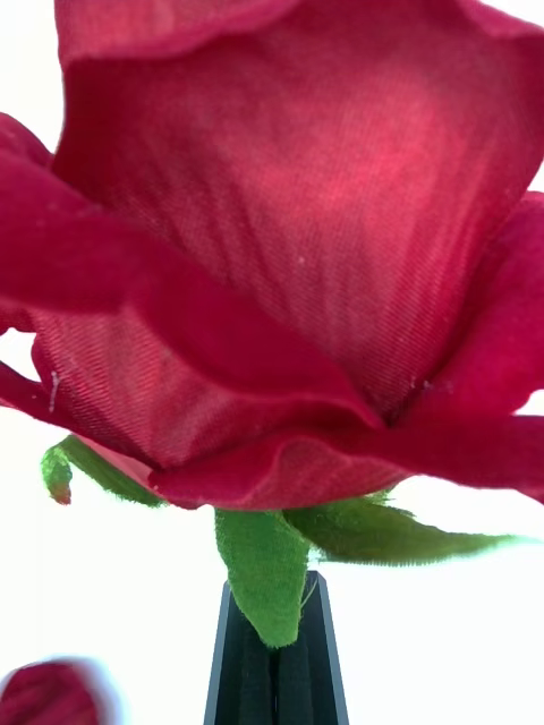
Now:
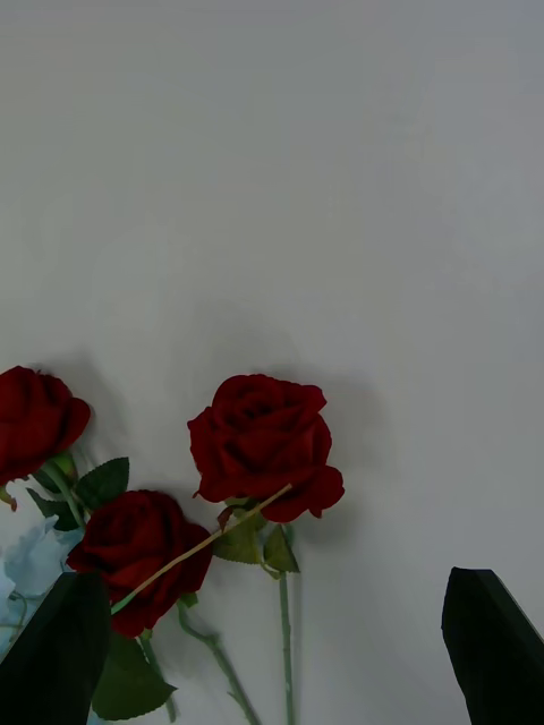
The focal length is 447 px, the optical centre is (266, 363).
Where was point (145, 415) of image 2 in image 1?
out of view
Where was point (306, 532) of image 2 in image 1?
out of view
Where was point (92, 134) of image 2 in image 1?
out of view
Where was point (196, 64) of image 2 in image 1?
out of view
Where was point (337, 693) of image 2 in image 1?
out of view
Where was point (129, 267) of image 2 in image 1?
out of view
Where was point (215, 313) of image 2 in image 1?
out of view
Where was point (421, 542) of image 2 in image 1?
out of view
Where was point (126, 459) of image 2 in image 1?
out of view
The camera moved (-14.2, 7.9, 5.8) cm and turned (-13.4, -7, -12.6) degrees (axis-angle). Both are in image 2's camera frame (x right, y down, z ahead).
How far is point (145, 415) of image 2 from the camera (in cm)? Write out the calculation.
Same point in image 1: out of view, so can't triangulate
Estimated depth ≈ 32.2 cm
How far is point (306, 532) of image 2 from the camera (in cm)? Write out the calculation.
Same point in image 1: out of view, so can't triangulate
Estimated depth ≈ 30.9 cm
